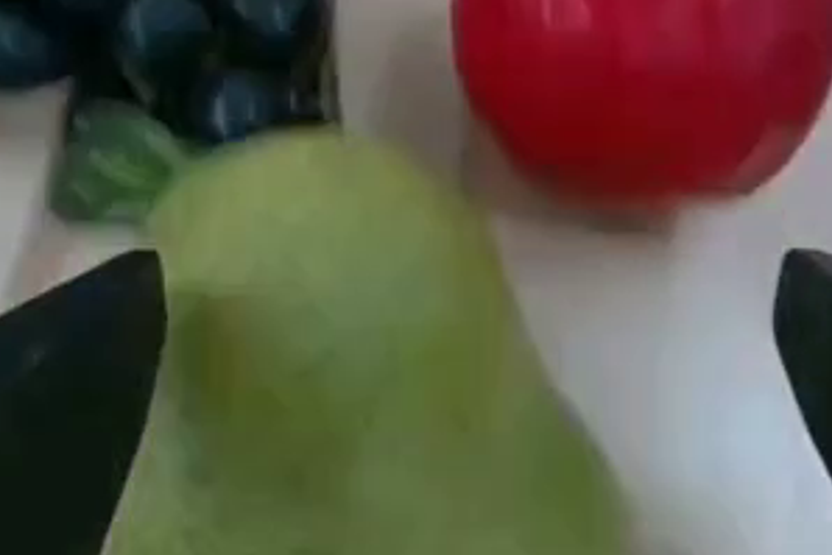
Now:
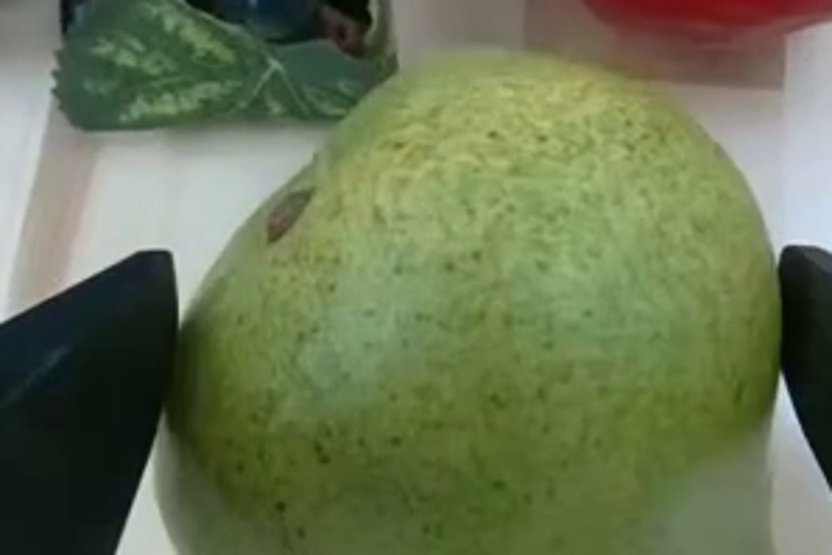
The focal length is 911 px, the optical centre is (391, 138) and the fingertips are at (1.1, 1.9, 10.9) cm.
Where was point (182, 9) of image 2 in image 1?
[167, 136]
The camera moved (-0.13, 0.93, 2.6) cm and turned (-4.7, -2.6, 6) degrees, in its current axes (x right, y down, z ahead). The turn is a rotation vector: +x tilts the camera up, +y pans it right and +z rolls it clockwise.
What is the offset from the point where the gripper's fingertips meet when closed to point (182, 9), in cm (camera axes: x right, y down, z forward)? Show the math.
Same point in image 1: (167, 136)
Lens distortion: small
Without the rotation = (167, 136) rotated by (4.7, 2.6, -6) degrees = (207, 83)
Disparity in y = 83 - 9 = 74 px
Pixels from centre = 83 - 138 = -55 px
Depth = (focal length × move down - pixels from centre × move ahead) / disparity = (911 × 0.93 - (-55) × 2.6) / 74 = (847.23 - (-143)) / 74 = 990.23 / 74 = 13.4 cm
Right of the camera = (x - centre x) × depth / focal length = (182 - 391) × 13.4 / 911 = -3.1 cm
Down from the camera = (y - centre y) × depth / focal length = (9 - 138) × 13.4 / 911 = -1.9 cm
Offset = (right, down, depth) - fingertips = (-3.1, -1.9, 13.4) - (1.1, 1.9, 10.9) = (-4.2, -3.8, 2.5) cm
Between the fingers? no
